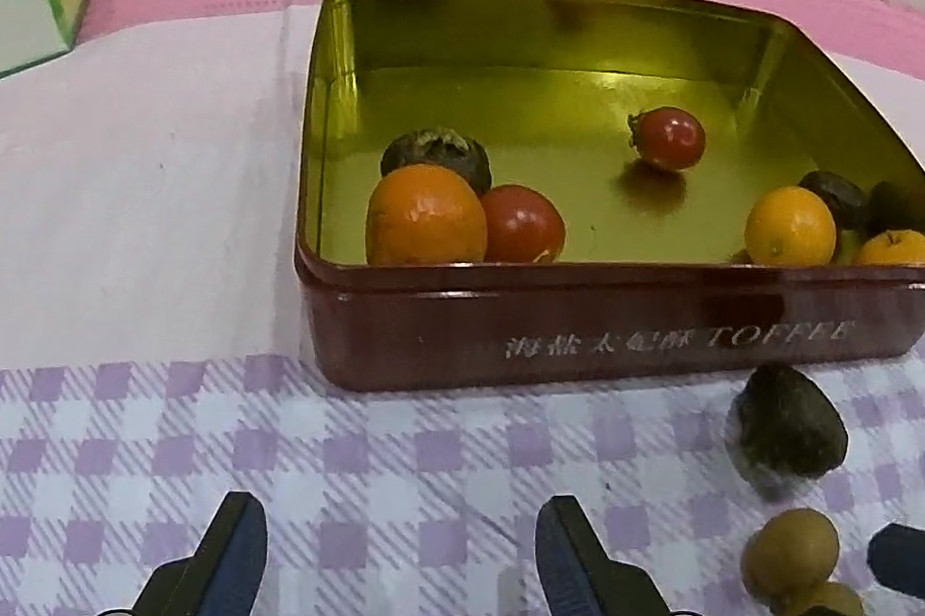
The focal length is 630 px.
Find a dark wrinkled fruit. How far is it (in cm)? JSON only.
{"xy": [442, 146], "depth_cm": 20.7}
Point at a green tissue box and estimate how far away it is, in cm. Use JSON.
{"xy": [9, 13], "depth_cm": 28.2}
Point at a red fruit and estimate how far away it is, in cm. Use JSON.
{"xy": [667, 137], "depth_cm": 21.8}
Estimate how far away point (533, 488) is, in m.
0.16
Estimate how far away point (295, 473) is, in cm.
16.6
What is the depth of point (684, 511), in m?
0.16
